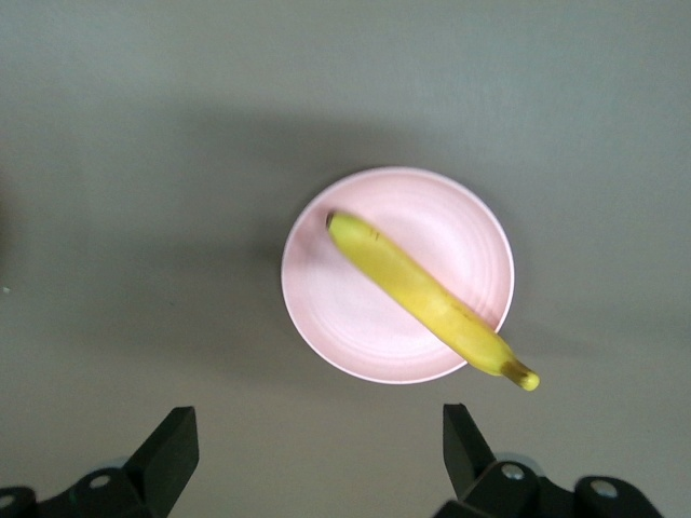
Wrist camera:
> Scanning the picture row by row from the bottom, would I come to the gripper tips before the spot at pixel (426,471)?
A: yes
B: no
B
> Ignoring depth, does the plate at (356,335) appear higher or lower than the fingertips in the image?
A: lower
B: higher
B
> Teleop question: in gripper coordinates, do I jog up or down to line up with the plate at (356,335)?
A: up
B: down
B
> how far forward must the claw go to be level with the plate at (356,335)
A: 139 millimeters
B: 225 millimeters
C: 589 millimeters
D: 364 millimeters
B
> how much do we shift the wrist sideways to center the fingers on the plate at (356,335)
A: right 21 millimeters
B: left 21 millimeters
A
